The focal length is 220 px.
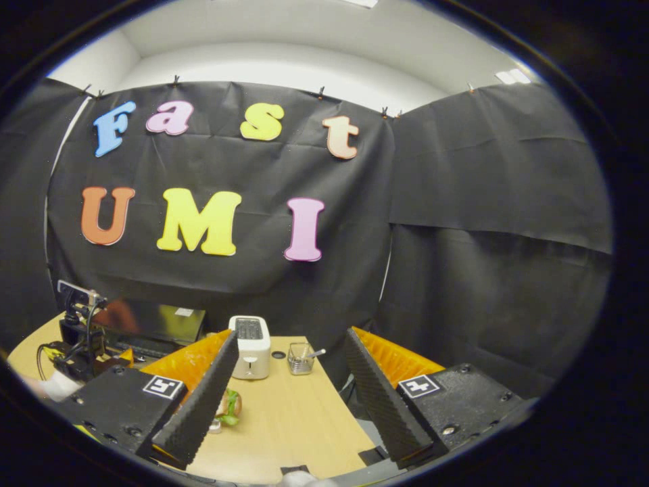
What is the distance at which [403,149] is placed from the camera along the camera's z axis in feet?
3.36

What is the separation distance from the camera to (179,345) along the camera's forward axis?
0.38 m

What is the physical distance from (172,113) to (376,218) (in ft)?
3.81

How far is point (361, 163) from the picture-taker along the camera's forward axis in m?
1.02

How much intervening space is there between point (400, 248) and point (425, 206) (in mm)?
257

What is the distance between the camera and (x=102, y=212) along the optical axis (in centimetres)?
54.1

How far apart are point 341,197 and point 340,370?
41.15 inches

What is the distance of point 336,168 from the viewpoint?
99.5 centimetres

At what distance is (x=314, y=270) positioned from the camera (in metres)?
0.94

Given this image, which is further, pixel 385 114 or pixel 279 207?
pixel 385 114

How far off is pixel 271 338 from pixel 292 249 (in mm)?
444

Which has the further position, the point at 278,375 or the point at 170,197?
the point at 170,197

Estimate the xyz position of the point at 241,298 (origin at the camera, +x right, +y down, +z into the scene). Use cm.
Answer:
(-33.7, 26.0, 82.1)

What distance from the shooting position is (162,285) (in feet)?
2.26

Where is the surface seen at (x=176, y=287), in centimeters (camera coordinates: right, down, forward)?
(-59.3, 20.6, 71.6)

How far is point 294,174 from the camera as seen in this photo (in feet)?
2.99
